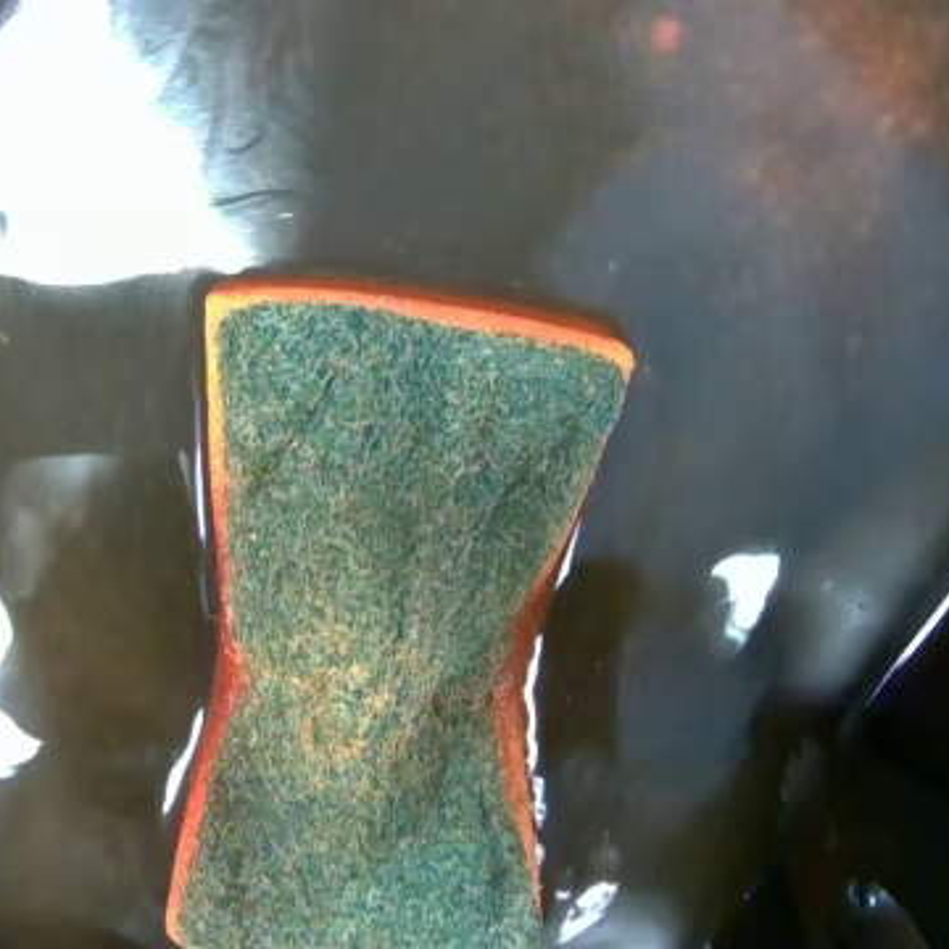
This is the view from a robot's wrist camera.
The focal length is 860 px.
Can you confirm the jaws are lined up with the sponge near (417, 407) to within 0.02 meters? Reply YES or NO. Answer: NO
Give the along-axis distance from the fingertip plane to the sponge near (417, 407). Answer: 1.5 inches
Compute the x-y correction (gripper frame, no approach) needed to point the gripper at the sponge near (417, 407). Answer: 0.3 inches right and 1.1 inches up
